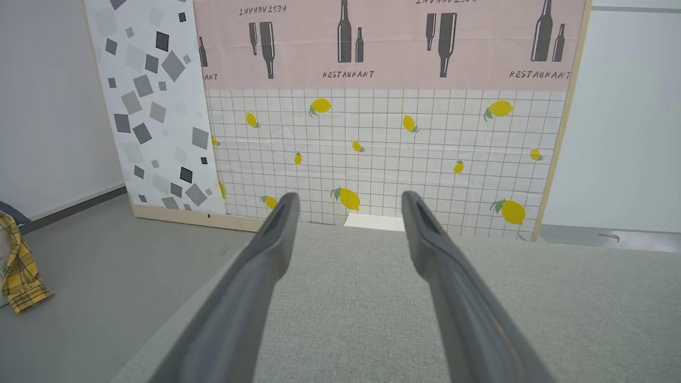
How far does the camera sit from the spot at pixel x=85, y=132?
133.0 centimetres.
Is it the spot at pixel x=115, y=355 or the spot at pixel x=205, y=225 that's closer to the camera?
The spot at pixel x=115, y=355.
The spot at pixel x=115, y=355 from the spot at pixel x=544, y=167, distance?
135.1 centimetres.
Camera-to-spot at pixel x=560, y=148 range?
80.3 centimetres.
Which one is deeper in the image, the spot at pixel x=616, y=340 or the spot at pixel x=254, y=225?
The spot at pixel x=254, y=225.
